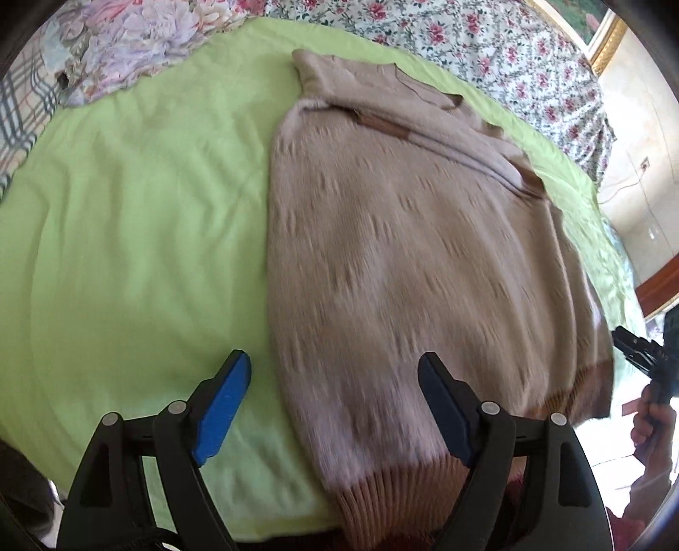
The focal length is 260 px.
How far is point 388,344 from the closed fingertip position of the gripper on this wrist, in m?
0.033

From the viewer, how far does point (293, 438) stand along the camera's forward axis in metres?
0.112

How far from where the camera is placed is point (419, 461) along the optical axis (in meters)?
0.115

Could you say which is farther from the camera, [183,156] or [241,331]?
[183,156]

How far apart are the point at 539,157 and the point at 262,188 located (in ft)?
2.300

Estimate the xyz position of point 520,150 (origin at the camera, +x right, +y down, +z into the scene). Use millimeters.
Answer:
(408, -292, 415)

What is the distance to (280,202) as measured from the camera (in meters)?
0.170

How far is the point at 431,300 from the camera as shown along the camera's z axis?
166 mm

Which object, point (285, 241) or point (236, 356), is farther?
point (285, 241)

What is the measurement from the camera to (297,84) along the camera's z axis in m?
0.266

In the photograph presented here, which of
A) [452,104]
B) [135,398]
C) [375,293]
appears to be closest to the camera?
[135,398]

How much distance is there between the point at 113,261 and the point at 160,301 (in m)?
0.047

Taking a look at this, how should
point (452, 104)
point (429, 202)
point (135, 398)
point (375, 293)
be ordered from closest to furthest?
point (135, 398) < point (375, 293) < point (429, 202) < point (452, 104)

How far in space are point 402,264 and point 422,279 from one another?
0.70 inches

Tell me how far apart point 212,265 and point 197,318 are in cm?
3.2

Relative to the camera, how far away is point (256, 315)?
0.135 m

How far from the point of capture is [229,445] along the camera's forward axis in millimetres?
103

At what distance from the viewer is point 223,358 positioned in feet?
0.396

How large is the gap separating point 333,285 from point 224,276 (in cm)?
6.3

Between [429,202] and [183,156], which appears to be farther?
[429,202]

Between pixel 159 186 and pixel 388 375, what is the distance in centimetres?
19.7

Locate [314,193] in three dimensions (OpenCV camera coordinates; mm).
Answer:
(-15, -65, 182)

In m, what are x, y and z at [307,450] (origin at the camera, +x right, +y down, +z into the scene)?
(-0.014, 0.083, 0.109)

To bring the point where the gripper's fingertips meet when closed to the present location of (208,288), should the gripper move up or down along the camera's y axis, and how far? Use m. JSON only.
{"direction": "up", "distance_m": 0.032}

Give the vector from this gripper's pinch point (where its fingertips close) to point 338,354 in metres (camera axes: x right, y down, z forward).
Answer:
(0.002, 0.003, 0.003)

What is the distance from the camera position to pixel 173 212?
14.5cm

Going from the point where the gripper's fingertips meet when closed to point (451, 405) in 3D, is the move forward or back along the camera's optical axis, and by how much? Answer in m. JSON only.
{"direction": "back", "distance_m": 0.055}
